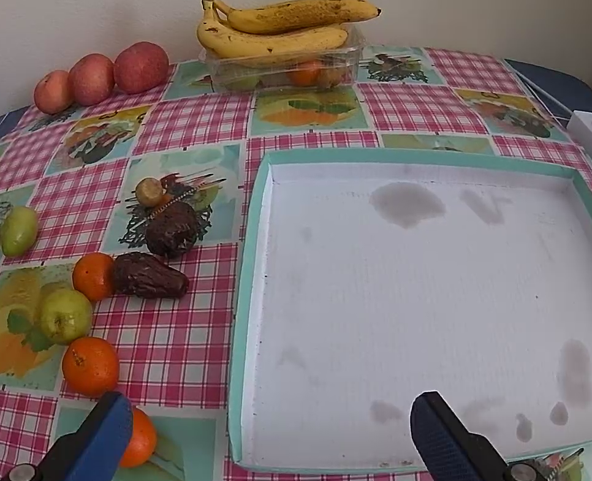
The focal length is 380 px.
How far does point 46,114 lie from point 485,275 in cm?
63.3

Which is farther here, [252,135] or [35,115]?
[35,115]

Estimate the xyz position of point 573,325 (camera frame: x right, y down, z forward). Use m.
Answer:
(0.203, 0.053, 0.214)

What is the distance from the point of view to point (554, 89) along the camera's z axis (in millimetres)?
446

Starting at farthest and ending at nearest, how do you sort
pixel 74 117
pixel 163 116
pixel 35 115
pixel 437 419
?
pixel 35 115, pixel 74 117, pixel 163 116, pixel 437 419

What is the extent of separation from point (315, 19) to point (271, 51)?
0.252 feet

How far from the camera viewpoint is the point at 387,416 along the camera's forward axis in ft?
0.62

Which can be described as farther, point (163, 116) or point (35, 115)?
point (35, 115)

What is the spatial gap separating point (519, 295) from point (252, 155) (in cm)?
25.4

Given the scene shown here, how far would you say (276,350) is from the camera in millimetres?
220

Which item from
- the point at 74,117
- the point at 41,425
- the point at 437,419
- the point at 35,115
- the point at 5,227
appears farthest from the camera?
the point at 35,115

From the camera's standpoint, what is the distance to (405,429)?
184 millimetres

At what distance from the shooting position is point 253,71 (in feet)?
1.26

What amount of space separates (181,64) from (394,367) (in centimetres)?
51.5

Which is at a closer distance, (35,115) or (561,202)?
(561,202)

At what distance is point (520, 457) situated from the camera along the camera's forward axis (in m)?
0.16

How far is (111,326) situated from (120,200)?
13.4 centimetres

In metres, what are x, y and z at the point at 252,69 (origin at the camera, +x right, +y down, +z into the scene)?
(-0.045, -0.190, 0.383)

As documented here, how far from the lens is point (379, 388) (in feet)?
0.66

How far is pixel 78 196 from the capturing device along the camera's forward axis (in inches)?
13.21

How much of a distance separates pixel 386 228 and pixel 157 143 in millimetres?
247

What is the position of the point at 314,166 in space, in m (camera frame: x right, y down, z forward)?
(0.015, -0.061, 0.305)

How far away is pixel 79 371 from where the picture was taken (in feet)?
0.61
